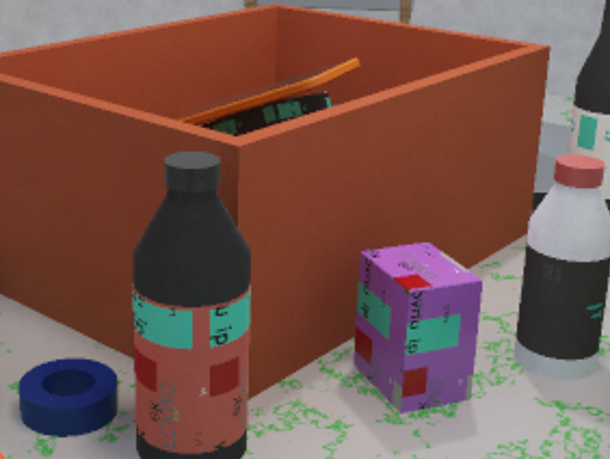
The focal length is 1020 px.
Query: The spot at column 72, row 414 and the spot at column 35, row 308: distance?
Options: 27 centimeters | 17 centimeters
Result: 17 centimeters
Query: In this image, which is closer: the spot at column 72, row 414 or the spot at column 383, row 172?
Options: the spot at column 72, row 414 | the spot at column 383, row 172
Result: the spot at column 72, row 414
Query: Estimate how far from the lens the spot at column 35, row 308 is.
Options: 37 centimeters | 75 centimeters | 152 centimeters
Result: 75 centimeters
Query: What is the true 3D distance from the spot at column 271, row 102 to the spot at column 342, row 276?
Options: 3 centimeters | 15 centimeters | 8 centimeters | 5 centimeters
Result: 15 centimeters
